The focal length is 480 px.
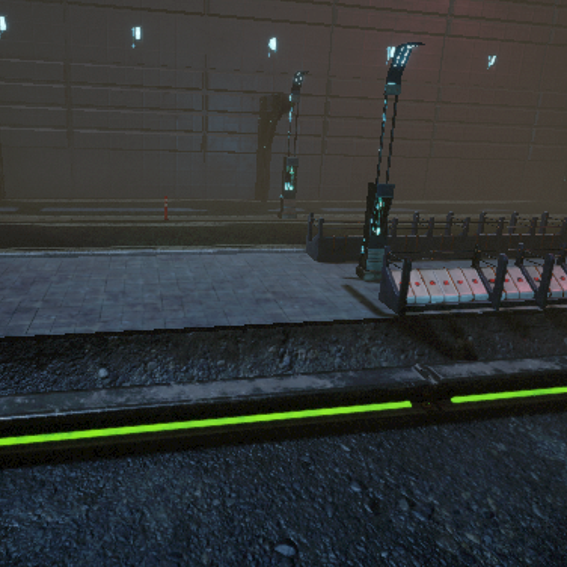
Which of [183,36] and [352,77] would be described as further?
[352,77]

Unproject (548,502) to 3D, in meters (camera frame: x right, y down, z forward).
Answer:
(3.65, 3.01, 7.38)

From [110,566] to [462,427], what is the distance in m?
6.03

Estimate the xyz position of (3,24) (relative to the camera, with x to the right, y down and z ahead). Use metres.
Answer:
(-11.59, -10.71, 18.19)

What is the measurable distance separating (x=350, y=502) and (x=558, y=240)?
13.0 metres

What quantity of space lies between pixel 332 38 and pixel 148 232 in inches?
538

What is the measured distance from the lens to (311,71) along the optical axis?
74.1 feet

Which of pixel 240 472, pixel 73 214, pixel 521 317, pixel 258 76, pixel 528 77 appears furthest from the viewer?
pixel 528 77

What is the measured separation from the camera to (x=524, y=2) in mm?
24351

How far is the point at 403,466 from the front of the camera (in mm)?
7794

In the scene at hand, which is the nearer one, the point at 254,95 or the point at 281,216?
the point at 281,216

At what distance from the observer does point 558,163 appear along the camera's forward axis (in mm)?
28335

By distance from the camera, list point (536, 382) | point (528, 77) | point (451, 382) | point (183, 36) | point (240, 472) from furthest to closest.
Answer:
point (528, 77), point (183, 36), point (536, 382), point (451, 382), point (240, 472)

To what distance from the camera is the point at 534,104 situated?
2640cm

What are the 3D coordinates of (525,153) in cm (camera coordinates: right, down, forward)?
(1318, -731, 2722)

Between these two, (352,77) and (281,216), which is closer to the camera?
(281,216)

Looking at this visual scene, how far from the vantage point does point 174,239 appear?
50.9ft

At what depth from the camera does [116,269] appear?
40.2ft

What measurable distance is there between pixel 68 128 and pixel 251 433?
58.9 ft

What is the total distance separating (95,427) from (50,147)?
1692cm

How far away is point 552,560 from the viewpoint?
6.46m

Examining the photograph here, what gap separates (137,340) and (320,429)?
3652mm

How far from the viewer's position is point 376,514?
6838 millimetres
